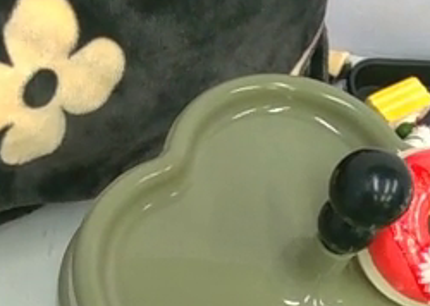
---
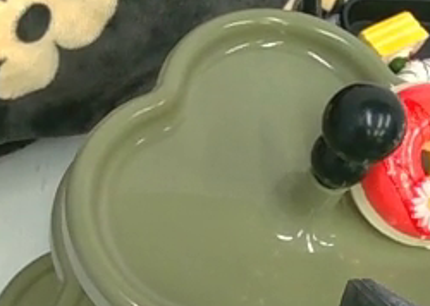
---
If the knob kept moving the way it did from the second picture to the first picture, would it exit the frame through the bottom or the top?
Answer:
the bottom
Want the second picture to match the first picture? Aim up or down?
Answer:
up
